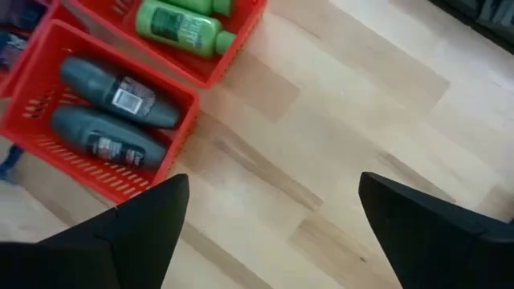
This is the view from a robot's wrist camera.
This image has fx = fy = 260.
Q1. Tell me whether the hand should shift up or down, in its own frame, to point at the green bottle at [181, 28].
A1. up

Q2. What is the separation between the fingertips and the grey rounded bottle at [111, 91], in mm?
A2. 199 mm

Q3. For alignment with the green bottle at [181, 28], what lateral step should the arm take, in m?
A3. 0.080 m to the left

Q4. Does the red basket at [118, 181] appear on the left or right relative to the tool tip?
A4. left

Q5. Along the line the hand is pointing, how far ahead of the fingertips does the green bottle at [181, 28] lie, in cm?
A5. 16.8 cm

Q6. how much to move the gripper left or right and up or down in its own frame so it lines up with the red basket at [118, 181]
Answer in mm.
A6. 135 mm to the left and 59 mm down

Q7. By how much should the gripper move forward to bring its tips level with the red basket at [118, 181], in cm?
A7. 11.3 cm

